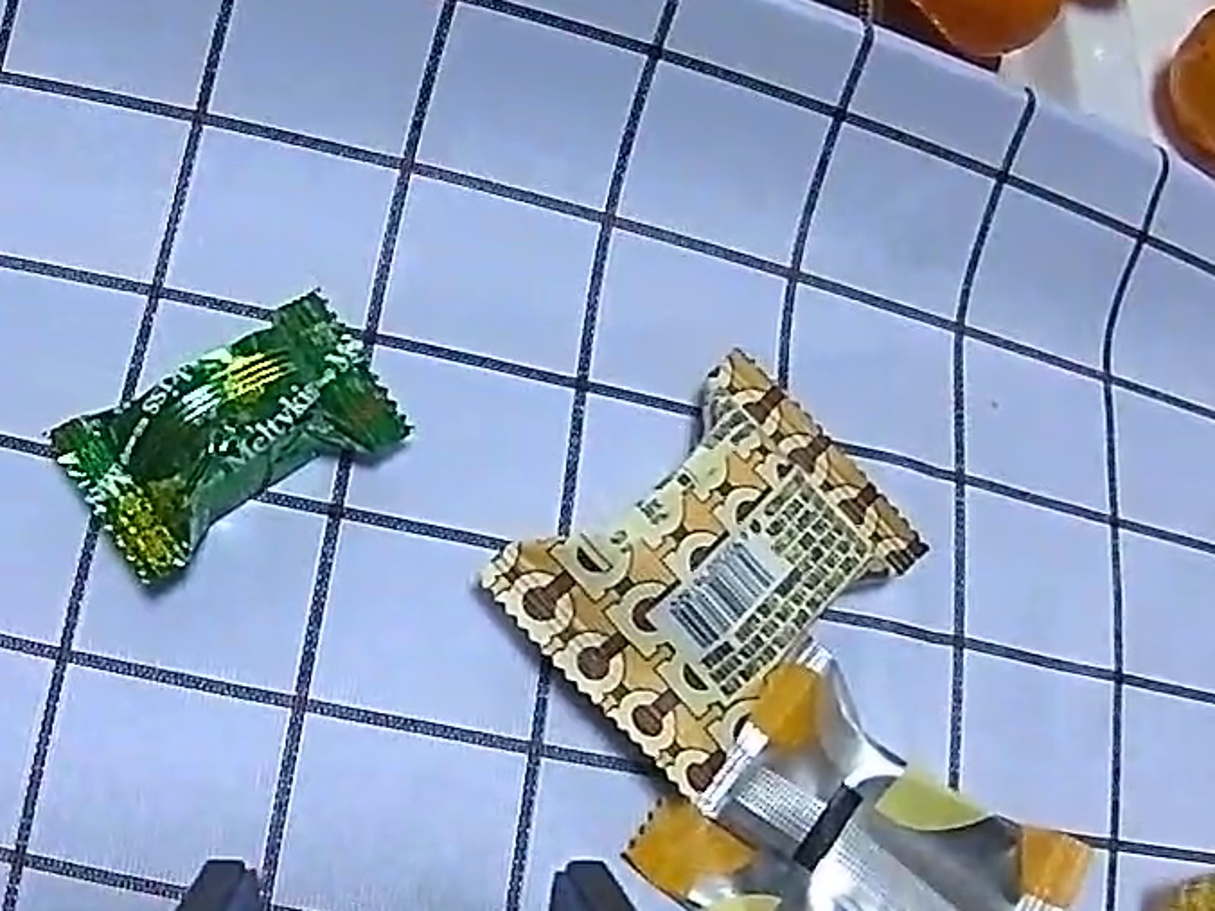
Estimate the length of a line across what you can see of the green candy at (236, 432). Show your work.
True size ≈ 5.7 cm
Edge pixels: (91, 519), (366, 355)
Size in pixels = √((366 − 91)² + (519 − 355)²) = 320 px
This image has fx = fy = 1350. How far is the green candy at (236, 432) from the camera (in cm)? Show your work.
Depth = focal length × true size / size in pixels = 1350 × 5.7 / 320 = 24.0 cm
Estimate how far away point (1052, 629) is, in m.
0.251
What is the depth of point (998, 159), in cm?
25.6
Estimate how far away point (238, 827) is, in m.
0.217
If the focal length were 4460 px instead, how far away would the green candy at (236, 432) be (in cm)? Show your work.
Depth = focal length × true size / size in pixels = 4460 × 5.7 / 320 = 79.4 cm
